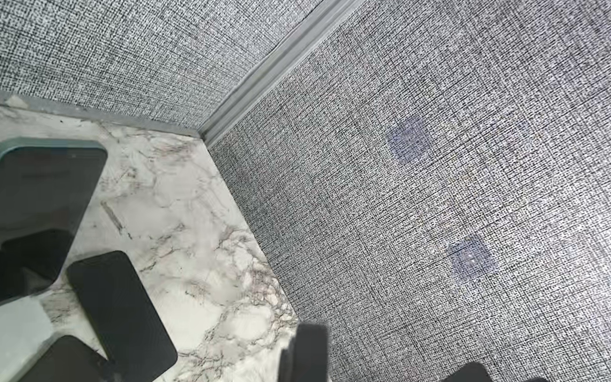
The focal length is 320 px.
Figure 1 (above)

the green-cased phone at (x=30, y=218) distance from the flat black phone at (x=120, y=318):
17 cm
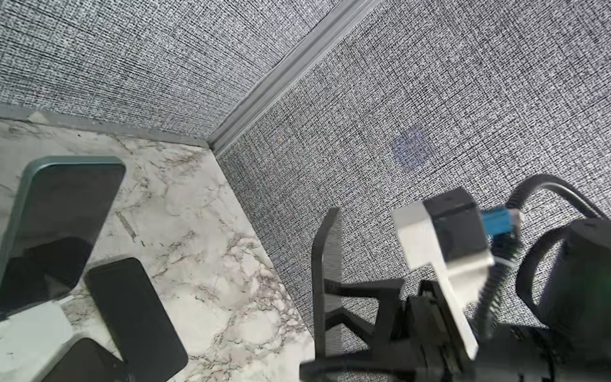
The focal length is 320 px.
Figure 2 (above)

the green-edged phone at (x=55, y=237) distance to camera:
23 cm
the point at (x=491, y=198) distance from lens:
59 cm
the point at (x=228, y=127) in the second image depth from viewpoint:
76 cm
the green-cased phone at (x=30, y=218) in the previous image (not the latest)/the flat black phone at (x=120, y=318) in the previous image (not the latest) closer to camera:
the green-cased phone
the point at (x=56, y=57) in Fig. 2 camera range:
41 cm
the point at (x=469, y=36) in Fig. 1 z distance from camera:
59 cm
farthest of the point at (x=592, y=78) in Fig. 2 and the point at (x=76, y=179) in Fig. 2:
the point at (x=592, y=78) in Fig. 2
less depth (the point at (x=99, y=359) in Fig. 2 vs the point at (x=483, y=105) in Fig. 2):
the point at (x=99, y=359) in Fig. 2
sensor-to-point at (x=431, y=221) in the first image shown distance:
61 cm
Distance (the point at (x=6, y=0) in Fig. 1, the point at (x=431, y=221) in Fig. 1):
66 cm
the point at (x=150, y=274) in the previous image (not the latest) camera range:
40 cm
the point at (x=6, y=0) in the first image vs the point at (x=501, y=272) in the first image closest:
the point at (x=6, y=0) in the first image
